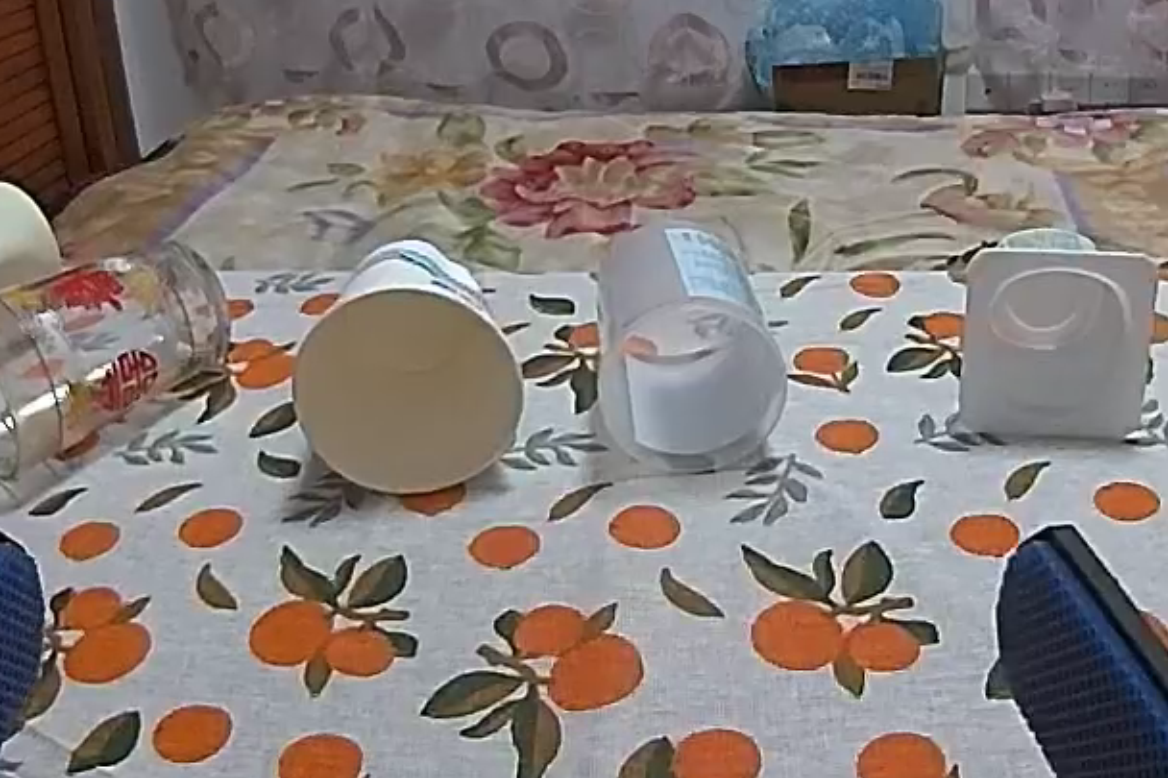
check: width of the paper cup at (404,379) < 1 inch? no
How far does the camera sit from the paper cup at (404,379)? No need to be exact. 14 inches
